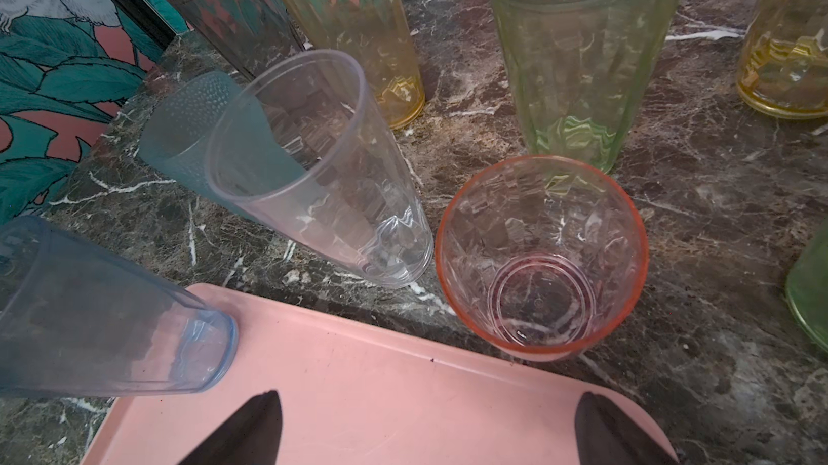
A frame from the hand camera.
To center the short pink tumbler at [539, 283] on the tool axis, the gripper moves 7.5 cm to the right and 4.5 cm down.
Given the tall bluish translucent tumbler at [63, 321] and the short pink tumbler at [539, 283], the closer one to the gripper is the short pink tumbler.
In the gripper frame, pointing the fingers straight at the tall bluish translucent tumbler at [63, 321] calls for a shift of 17.8 cm to the left and 3.0 cm down.
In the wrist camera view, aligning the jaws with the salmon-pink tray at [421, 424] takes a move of 0.0 cm to the left and 10.8 cm down.
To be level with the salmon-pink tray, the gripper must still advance 7.0 cm.
